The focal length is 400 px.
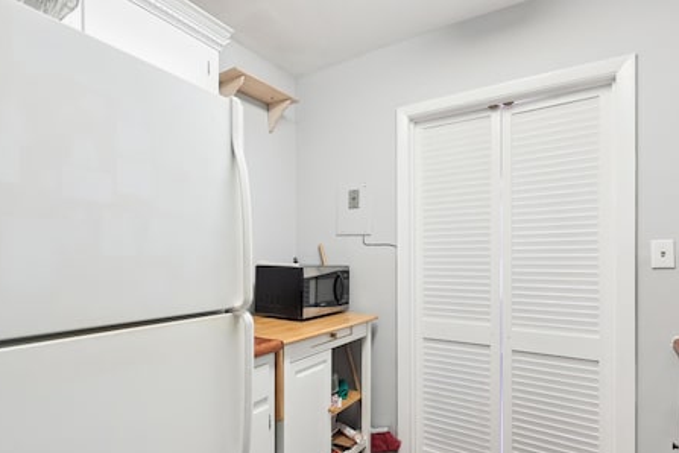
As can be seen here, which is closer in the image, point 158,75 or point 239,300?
point 158,75

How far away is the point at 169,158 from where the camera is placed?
846 millimetres

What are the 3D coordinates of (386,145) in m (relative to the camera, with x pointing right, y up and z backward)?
(0.25, 0.46, -2.44)

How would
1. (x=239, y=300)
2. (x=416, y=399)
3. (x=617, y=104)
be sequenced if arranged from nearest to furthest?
1. (x=239, y=300)
2. (x=617, y=104)
3. (x=416, y=399)

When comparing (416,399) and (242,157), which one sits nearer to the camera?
(242,157)

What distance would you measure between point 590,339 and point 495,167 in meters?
0.92

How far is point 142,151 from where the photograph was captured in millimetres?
784

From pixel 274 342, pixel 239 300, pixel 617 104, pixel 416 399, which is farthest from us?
pixel 416 399

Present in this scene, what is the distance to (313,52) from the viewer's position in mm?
2490

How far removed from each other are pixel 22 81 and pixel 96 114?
12 cm

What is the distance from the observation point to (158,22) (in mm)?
1322

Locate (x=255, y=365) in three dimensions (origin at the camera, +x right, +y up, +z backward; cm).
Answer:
(-32, -52, -142)

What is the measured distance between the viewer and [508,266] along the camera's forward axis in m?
2.12

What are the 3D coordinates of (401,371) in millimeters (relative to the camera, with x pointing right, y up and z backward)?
(342, -837, -2272)

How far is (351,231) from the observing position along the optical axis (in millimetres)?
2488

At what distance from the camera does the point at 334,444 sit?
6.96ft

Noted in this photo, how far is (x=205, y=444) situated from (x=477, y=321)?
1659 millimetres

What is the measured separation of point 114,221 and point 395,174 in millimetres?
1854

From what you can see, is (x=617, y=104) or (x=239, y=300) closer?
(x=239, y=300)

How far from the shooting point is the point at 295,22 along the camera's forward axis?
2165 mm

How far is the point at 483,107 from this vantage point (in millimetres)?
2233

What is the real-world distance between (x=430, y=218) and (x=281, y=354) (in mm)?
1208

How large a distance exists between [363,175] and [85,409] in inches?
80.4
